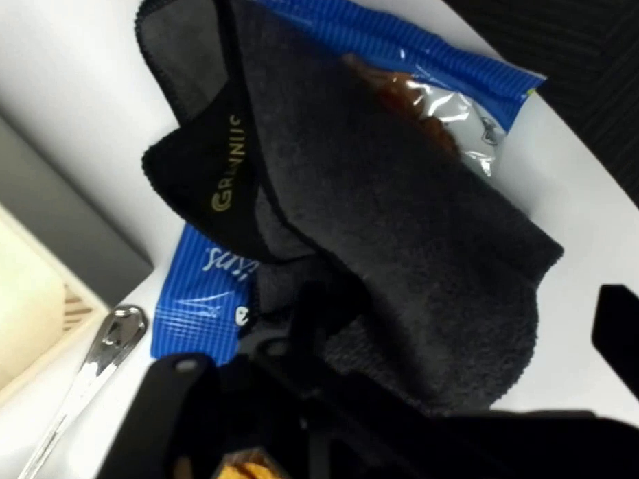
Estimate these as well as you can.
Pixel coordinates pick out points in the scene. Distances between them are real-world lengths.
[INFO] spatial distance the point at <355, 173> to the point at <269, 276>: 2.5 in
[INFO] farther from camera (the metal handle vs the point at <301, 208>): the metal handle
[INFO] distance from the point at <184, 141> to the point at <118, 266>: 2.5 in
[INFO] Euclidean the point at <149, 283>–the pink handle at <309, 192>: no pink handle in view
